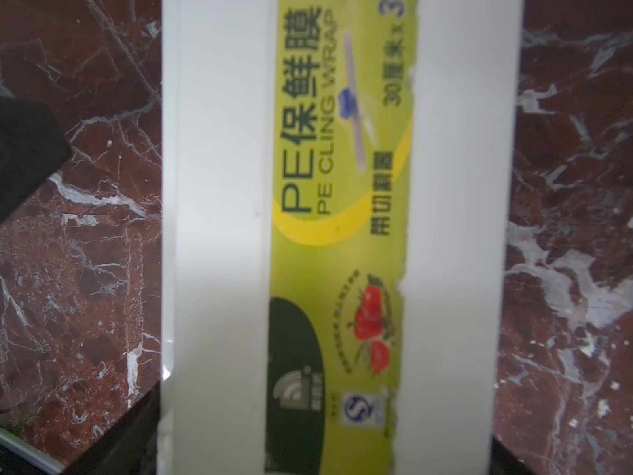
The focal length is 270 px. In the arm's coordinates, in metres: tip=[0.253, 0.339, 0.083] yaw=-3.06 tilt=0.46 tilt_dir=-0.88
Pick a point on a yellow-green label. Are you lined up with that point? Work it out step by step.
Yellow-green label: at (337, 204)
Going straight down, the gripper lands at: (335, 316)
Error right in the picture: about 0.012 m
Error up in the picture: about 0.061 m
Picture right, in the arm's axes = (cos(yaw), sin(yaw)) = (cos(-3.06), sin(-3.06)) = (-0.997, -0.082)
Picture up, in the arm's axes = (-sin(yaw), cos(yaw)) = (0.082, -0.997)
Move = error right * picture right + error up * picture up = 0.012 * (-0.997, -0.082) + 0.061 * (0.082, -0.997) = (-0.007, -0.062) m
Goal = tip + move = (0.253, 0.339) + (-0.007, -0.062) = (0.246, 0.277) m
Length of the move = sqrt((-0.007)^2 + (-0.062)^2) = 0.062 m
Lined up (within 0.02 m)? 0.062 >= 0.02, so no
